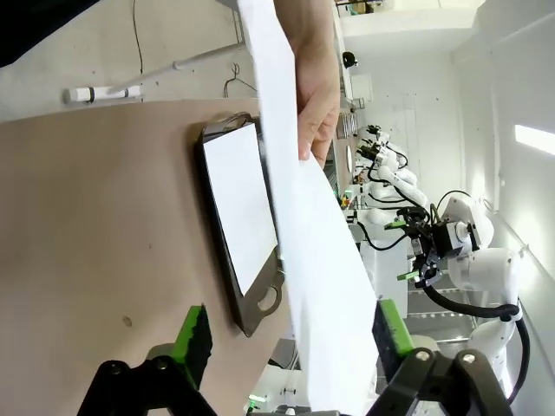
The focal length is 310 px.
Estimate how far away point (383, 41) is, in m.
3.319
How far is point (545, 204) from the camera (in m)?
2.080
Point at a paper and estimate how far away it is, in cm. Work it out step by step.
Location: (238, 184)
Endpoints: (228, 133), (256, 276)
Span in pixels = sqrt((256 - 228)**2 + (276 - 133)**2) = 146 px
True span ~ 29.5 cm
Depth = focal length * true span / span in pixels = 310 * 29.5 / 146 = 62.6 cm
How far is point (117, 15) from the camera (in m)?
1.253
